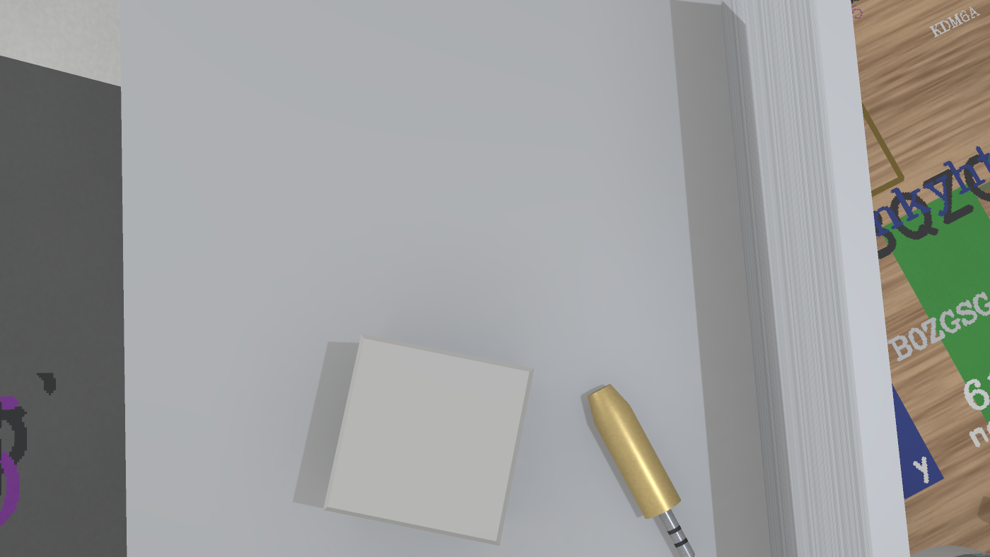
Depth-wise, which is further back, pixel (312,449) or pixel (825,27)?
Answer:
pixel (312,449)
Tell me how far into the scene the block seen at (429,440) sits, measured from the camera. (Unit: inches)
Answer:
8.8 inches
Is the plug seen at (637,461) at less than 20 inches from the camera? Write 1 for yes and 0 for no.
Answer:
1
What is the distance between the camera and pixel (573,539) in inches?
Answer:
10.3 inches
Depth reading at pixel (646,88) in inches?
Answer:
10.8 inches
